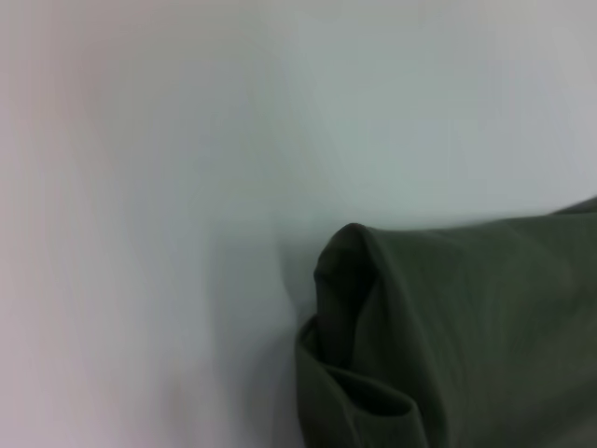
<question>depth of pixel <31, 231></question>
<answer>18.6 centimetres.</answer>
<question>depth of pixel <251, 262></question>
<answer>22.4 centimetres.</answer>
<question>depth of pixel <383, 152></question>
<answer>29.3 centimetres.</answer>
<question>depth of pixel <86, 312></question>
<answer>18.5 centimetres.</answer>
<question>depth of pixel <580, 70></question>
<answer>46.4 centimetres.</answer>
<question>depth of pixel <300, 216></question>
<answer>24.6 centimetres.</answer>
